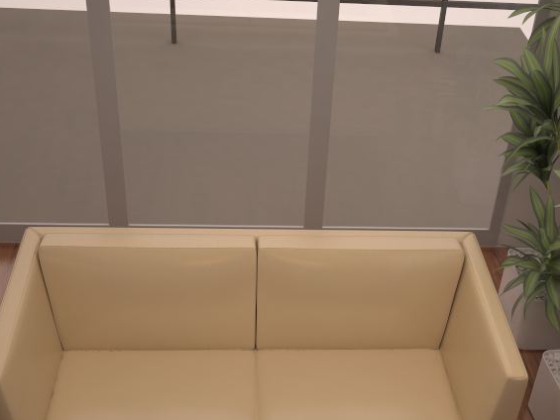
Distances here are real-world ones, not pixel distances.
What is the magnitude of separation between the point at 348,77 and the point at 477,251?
123 cm

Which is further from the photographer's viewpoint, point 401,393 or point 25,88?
point 25,88

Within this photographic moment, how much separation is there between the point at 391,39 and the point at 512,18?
0.57 metres

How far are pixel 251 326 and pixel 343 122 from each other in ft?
4.48

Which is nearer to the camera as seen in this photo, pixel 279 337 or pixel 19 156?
pixel 279 337

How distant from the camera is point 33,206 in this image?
4.57 m

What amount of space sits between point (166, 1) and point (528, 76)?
163cm

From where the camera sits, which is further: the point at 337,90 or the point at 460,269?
the point at 337,90

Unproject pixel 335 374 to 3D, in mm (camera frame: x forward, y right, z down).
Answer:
(3335, 213, 637)

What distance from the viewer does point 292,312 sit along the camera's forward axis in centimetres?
339

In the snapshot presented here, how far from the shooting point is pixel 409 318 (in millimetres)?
3421

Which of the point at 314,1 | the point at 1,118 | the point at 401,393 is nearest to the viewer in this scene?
the point at 401,393

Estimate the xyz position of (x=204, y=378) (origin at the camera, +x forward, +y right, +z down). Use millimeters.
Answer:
(3297, -287, 641)

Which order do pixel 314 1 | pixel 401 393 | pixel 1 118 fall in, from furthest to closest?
pixel 1 118 → pixel 314 1 → pixel 401 393

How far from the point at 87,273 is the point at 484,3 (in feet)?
7.13

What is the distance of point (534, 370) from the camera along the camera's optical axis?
399 centimetres

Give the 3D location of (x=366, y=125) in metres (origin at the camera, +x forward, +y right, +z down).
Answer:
(4.39, 0.43, -0.42)

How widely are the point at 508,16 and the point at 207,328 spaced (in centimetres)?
203

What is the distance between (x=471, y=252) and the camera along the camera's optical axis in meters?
3.40

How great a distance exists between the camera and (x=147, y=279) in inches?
130

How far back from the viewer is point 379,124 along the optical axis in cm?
438

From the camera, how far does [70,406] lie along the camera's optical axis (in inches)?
124

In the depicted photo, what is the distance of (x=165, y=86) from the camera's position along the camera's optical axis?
4236 millimetres
